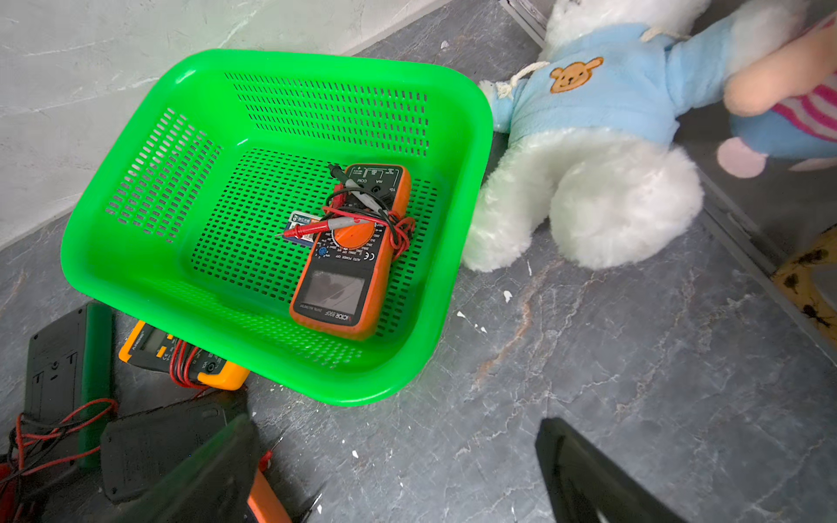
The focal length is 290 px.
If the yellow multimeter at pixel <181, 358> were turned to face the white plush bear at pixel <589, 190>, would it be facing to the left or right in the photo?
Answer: right
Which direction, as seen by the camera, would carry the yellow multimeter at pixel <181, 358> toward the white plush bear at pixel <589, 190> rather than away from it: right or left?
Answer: right
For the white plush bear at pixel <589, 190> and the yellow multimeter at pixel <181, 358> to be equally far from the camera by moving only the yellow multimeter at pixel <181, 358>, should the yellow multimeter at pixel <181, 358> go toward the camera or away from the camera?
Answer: toward the camera
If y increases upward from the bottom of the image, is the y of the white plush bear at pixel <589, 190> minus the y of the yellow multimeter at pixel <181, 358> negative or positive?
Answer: positive
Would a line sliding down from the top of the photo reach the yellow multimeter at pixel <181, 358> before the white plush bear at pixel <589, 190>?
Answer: no
